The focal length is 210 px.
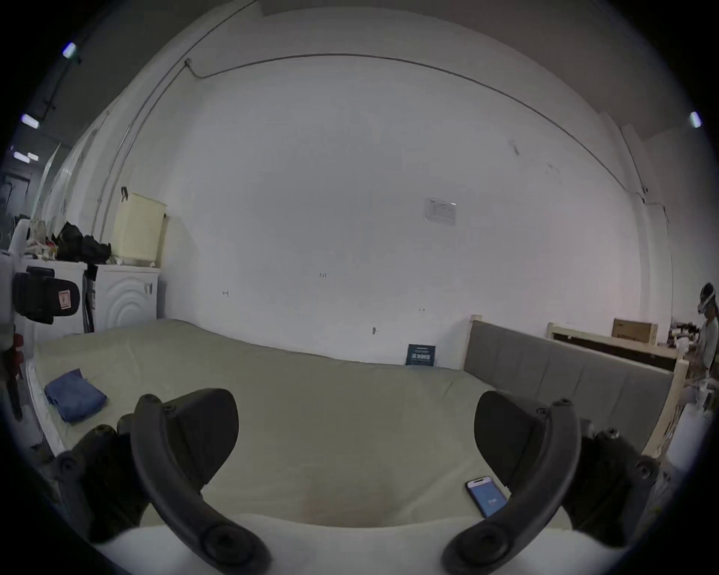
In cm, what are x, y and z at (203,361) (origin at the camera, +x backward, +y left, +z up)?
(-72.5, 67.8, -31.9)

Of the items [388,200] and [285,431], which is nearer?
[285,431]

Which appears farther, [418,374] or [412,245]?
[412,245]

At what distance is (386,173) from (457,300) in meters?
0.926

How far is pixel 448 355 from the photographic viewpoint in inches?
48.67

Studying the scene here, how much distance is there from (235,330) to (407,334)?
108.9cm

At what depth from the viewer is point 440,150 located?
1248 millimetres

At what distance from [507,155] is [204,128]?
2657 mm

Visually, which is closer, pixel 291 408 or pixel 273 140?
pixel 291 408

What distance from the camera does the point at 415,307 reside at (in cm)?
123.8

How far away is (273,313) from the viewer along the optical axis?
122.1 cm

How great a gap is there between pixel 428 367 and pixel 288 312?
88.8cm

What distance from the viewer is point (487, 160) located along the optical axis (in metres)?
1.256

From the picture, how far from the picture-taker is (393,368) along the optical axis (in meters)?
1.082

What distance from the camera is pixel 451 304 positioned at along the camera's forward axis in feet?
4.072

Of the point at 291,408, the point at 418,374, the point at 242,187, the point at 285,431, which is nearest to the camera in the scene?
the point at 285,431

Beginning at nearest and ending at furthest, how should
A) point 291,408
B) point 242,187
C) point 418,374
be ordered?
1. point 291,408
2. point 418,374
3. point 242,187

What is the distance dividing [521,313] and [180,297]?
8.229 feet

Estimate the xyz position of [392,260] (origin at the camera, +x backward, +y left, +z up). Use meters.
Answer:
(-1.238, -0.192, 0.160)

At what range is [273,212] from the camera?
4.020 feet

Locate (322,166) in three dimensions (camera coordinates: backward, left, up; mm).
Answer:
(-1232, 242, 796)

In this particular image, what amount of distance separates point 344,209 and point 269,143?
0.804 m

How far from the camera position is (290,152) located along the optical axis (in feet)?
4.030
